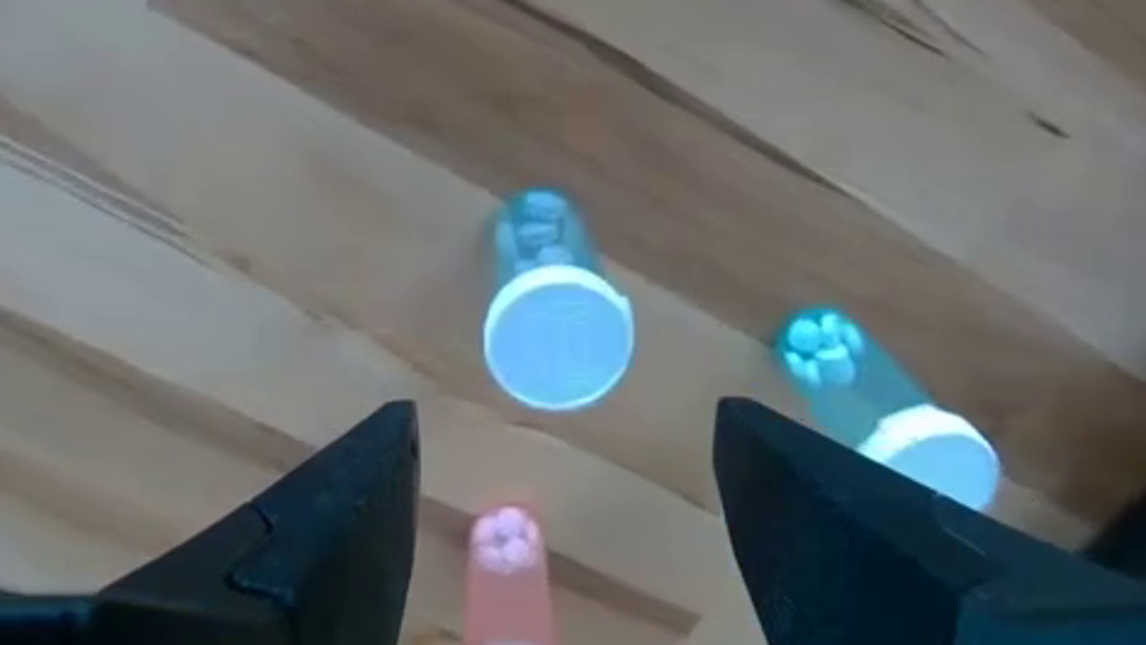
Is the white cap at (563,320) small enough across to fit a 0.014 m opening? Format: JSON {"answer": false}
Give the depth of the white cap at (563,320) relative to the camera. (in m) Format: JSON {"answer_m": 0.140}
